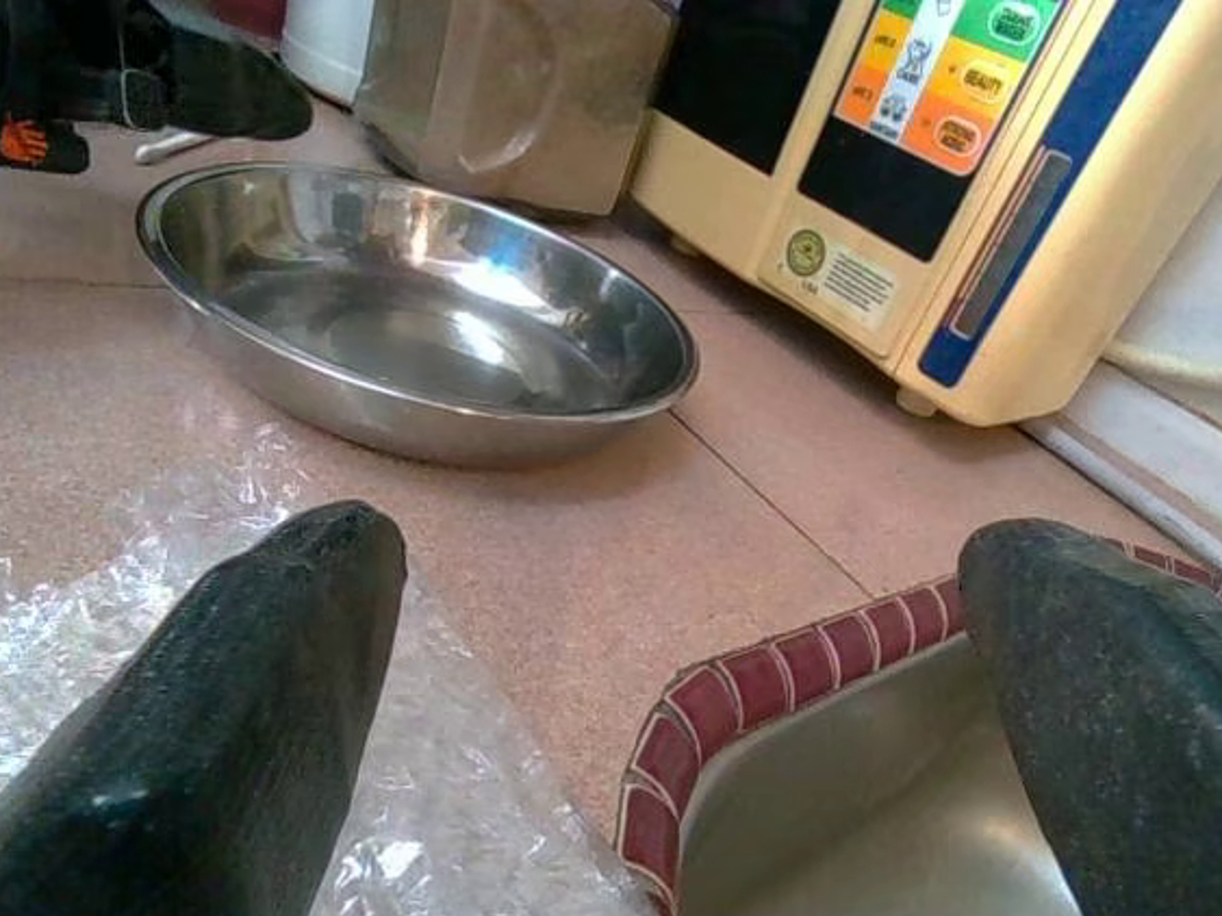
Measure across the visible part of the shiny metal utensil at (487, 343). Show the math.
Actual span ≈ 14.2 cm
Opposite edges: (142, 240), (675, 399)
Span in the image = √((675 - 142)² + (399 - 240)²) = 556 px
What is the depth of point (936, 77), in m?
0.315
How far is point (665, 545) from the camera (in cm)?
23.9
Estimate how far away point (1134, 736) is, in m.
0.069
